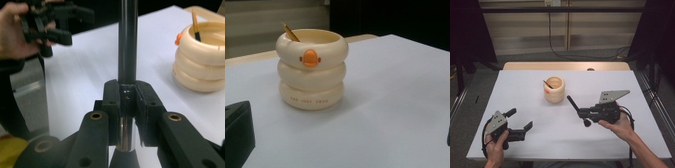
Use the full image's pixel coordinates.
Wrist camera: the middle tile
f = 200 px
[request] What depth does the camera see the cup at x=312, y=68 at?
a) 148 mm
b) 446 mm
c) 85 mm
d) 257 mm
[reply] d
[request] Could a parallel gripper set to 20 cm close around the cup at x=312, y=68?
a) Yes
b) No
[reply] a
